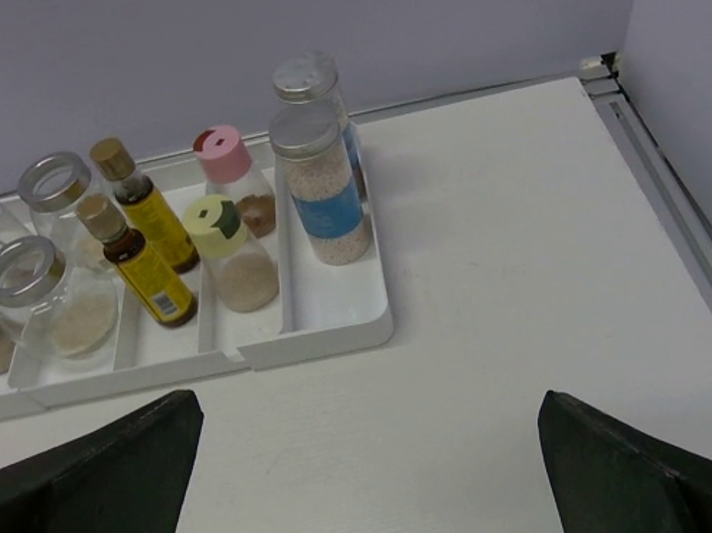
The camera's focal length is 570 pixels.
Laterally, the yellow-capped bottle at (216, 219) lies away from the gripper tips by 13 centimeters left.
Looking down the gripper's axis, the fingertips are behind the yellow-capped bottle at (216, 219) by 29 centimeters.
Counting only the direction the gripper points, the pink-capped bottle at (221, 156) is ahead of the jaw tips by 37 centimeters.
